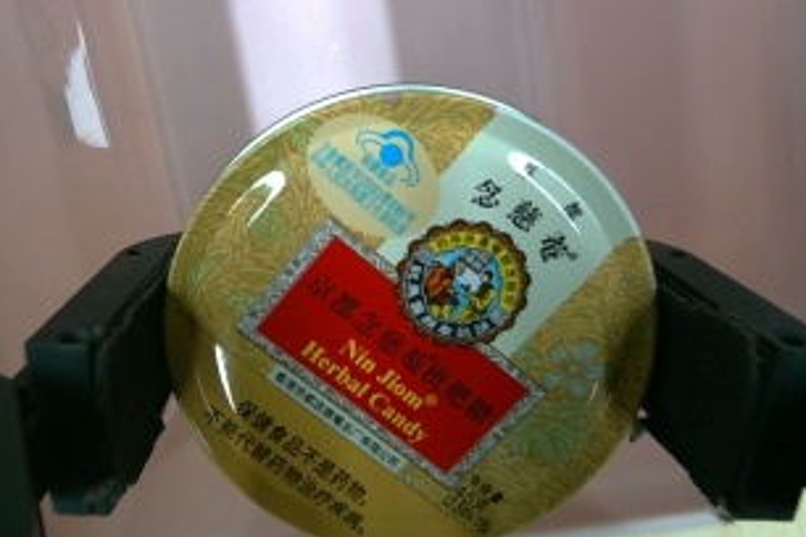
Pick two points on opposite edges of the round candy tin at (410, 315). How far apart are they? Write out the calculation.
Physical size ≈ 6.1 cm
Edge pixels: (167, 315), (651, 315)
Apparent size = 651 − 167 = 484 px
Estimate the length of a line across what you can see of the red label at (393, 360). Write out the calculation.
Physical size ≈ 3.1 cm
Edge pixels: (296, 283), (486, 434)
Apparent size = √((486 − 296)² + (434 − 283)²) = 243 px
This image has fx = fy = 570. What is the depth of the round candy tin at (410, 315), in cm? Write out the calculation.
Distance from the camera = focal length × physical size / apparent size = 570 × 6.1 / 484 = 7.2 cm
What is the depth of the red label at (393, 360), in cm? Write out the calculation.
Distance from the camera = focal length × physical size / apparent size = 570 × 3.1 / 243 = 7.3 cm
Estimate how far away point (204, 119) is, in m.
0.214
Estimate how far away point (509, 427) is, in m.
0.072
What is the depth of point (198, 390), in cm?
7.4
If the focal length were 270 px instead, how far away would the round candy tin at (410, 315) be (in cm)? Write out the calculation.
Distance from the camera = focal length × physical size / apparent size = 270 × 6.1 / 484 = 3.4 cm
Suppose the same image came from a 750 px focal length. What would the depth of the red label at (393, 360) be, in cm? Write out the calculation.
Distance from the camera = focal length × physical size / apparent size = 750 × 3.1 / 243 = 9.6 cm
